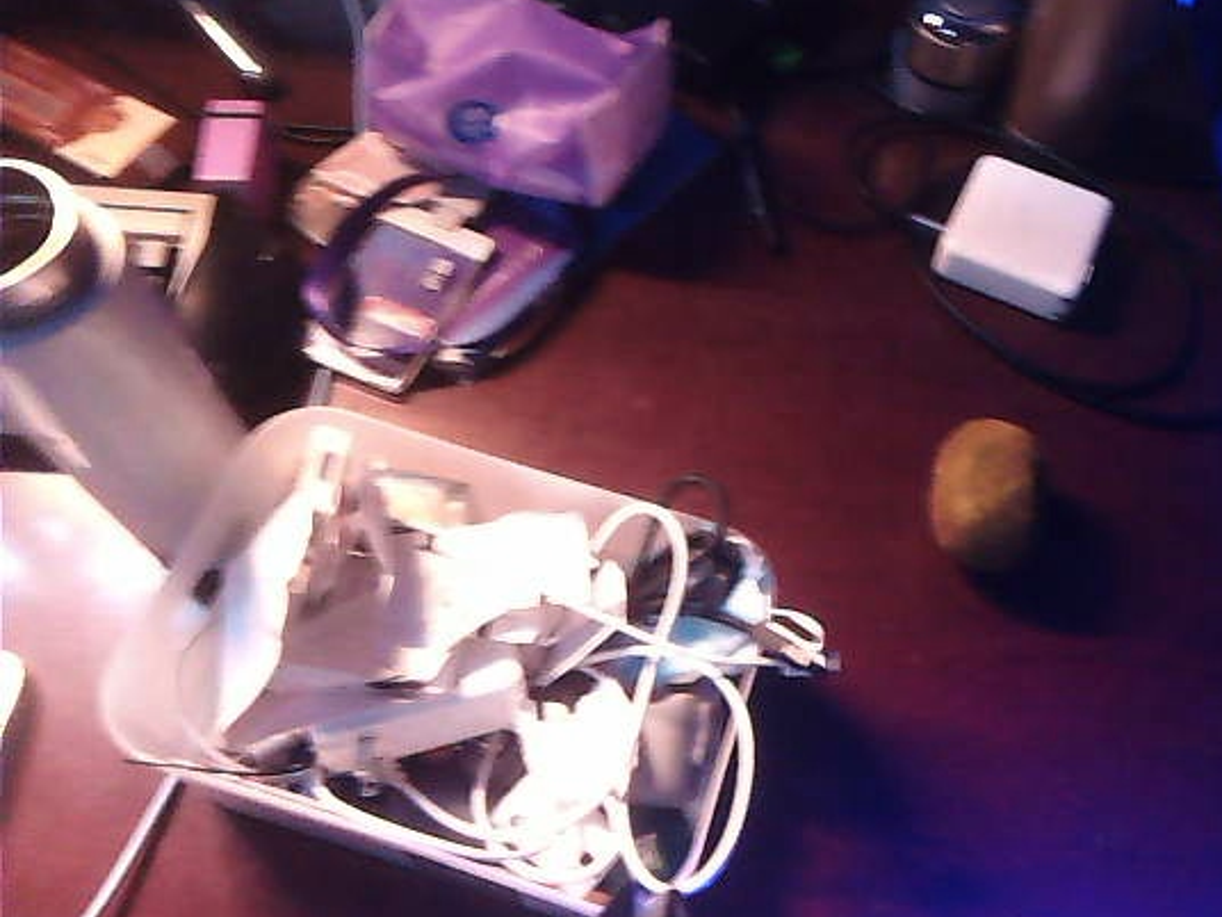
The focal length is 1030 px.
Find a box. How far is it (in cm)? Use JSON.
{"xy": [169, 623], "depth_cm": 39.8}
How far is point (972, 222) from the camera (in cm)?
58.5
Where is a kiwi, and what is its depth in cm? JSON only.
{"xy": [986, 493], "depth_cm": 46.7}
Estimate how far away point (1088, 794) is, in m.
0.465
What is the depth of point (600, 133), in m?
0.529
